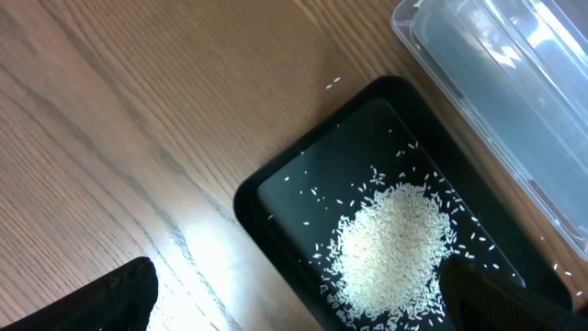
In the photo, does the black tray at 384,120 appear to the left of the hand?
No
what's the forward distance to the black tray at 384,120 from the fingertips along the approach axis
Close to 8.2 inches.
